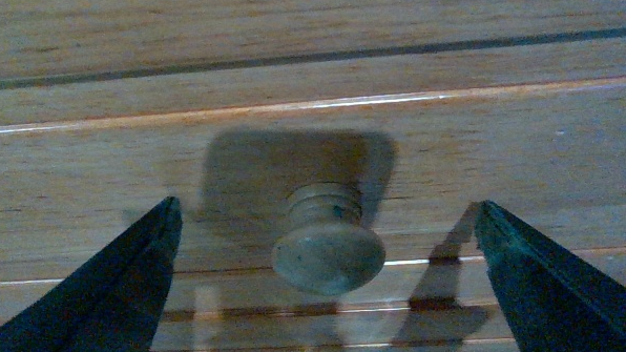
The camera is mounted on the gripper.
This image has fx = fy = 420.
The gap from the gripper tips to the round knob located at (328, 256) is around 1.5 cm.
